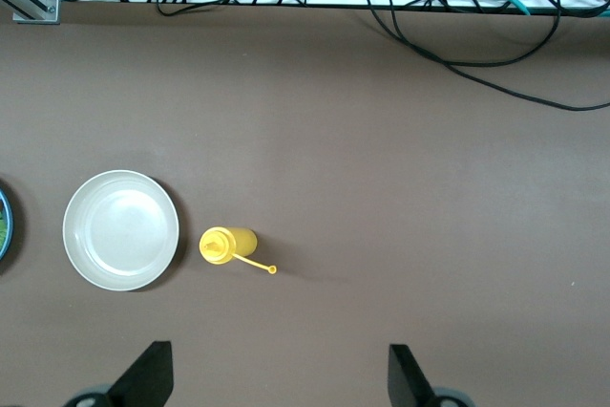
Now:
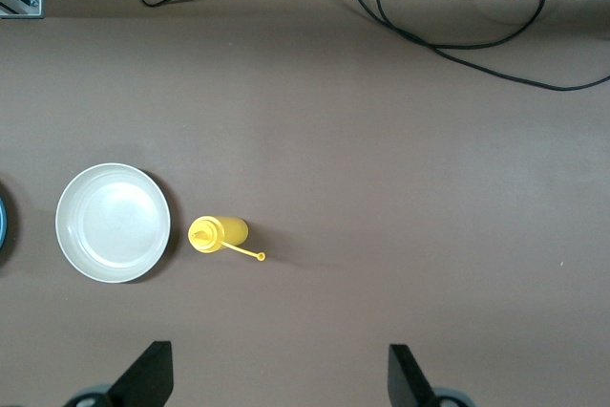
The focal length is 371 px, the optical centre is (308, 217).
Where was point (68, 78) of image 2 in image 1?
[81, 84]
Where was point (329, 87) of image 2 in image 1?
[343, 100]
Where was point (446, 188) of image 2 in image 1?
[457, 205]
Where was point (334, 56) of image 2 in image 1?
[348, 70]
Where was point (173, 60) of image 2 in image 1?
[187, 69]
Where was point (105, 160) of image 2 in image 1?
[115, 166]
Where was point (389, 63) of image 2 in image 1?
[402, 78]
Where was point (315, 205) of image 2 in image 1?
[325, 218]
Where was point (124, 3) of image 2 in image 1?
[140, 11]
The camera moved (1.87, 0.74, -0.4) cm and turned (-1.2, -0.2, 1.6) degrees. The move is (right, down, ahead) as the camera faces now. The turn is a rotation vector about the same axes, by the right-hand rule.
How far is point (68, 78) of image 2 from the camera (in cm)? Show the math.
In image 1: (81, 84)
Lens distortion: small
With the camera's turn undone = (81, 84) rotated by (1.2, 0.2, -1.6) degrees = (77, 82)
Shift in x = 77 - 68 = 9 px, too small to triangulate
Depth by eye ≈ 63.8 cm
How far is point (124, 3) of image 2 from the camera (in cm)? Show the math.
In image 1: (140, 11)
Lens distortion: small
With the camera's turn undone = (140, 11) rotated by (1.2, 0.2, -1.6) degrees = (134, 6)
Shift in x = 134 - 124 = 10 px
Pixels from centre = 134 - 308 = -174 px
Depth = (focal length · move right - pixels from centre · move ahead) / shift = (371 · 1.87 - (-174) · (-0.4)) / 10 = (693.77 - 69.6) / 10 = 624.17 / 10 = 62.4 cm
